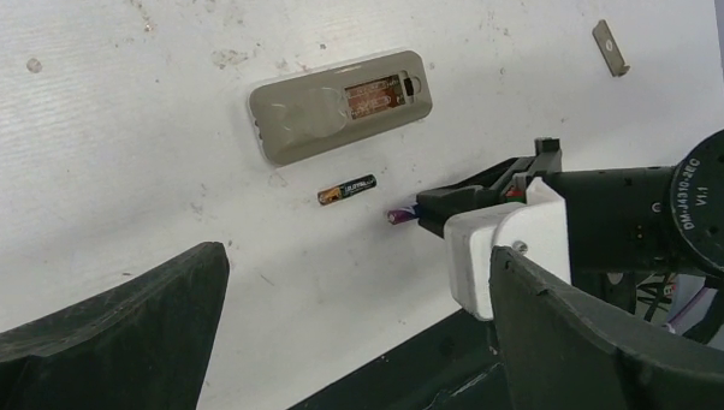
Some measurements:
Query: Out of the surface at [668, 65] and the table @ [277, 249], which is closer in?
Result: the table @ [277, 249]
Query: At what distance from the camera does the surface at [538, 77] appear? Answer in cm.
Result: 46.3 centimeters
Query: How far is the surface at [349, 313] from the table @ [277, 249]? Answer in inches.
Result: 2.9 inches
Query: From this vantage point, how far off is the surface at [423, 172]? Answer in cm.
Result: 39.8 centimeters
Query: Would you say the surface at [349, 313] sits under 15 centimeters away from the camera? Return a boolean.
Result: false
